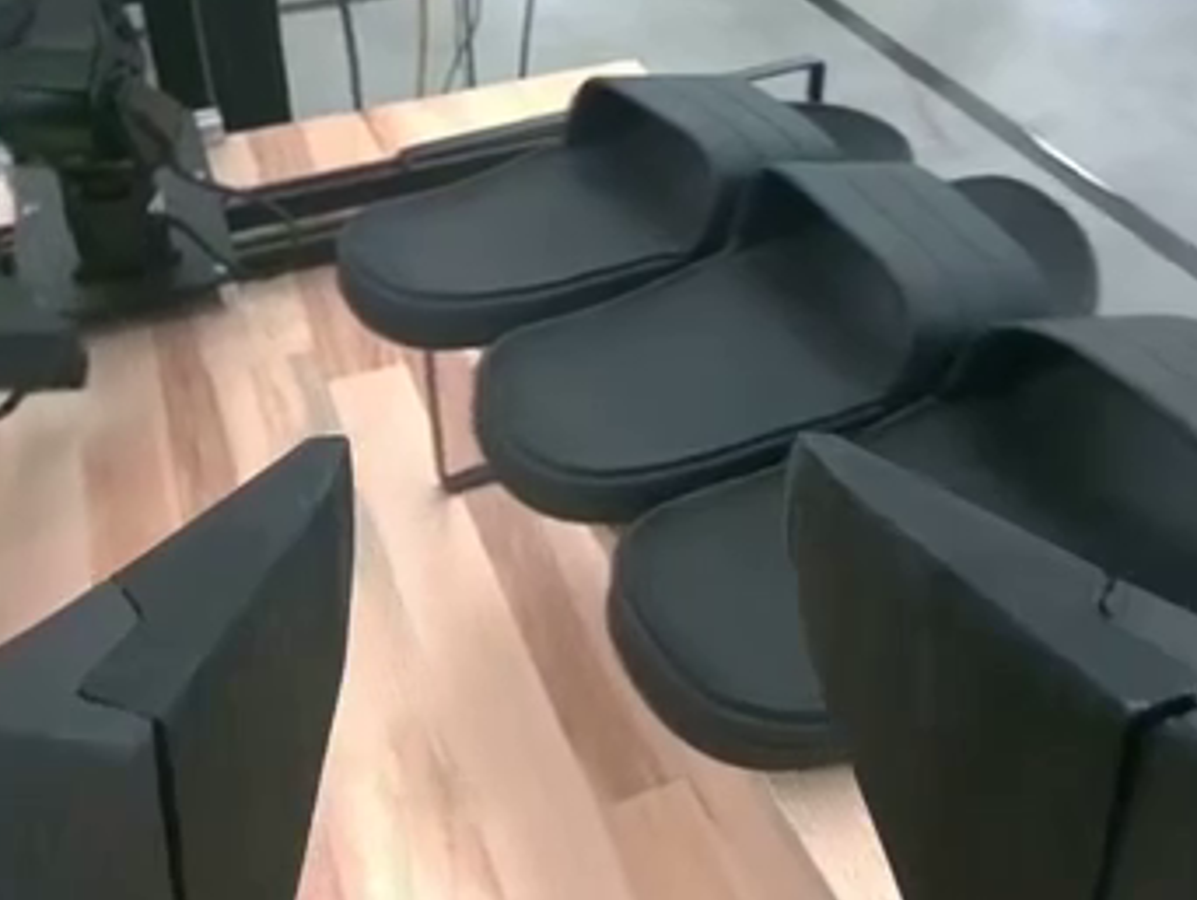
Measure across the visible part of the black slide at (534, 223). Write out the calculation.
Physical size ≈ 18.5 cm
Edge pixels: (355, 310), (784, 102)
Apparent size = sqrt((784 - 355)^2 + (310 - 102)^2) = 477 px
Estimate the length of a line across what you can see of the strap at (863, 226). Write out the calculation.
Physical size ≈ 8.0 cm
Edge pixels: (800, 165), (975, 336)
Apparent size = sqrt((975 - 800)^2 + (336 - 165)^2) = 245 px
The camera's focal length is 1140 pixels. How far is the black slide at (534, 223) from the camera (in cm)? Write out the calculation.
Depth = focal length * physical size / apparent size = 1140 * 18.5 / 477 = 44.2 cm
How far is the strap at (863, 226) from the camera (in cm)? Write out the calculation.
Depth = focal length * physical size / apparent size = 1140 * 8.0 / 245 = 37.2 cm
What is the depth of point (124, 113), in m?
0.611
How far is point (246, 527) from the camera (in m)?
0.083
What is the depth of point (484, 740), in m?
0.454
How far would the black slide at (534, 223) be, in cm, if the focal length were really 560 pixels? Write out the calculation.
Depth = focal length * physical size / apparent size = 560 * 18.5 / 477 = 21.7 cm
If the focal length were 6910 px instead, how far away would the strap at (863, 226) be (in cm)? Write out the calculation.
Depth = focal length * physical size / apparent size = 6910 * 8.0 / 245 = 225.6 cm
